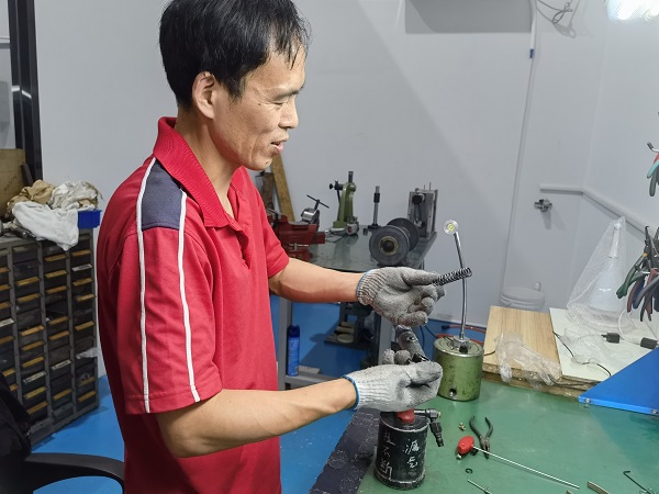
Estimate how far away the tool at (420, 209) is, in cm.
333.7
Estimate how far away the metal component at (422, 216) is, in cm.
333.7
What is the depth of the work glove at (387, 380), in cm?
90.0
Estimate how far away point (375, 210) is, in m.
3.438
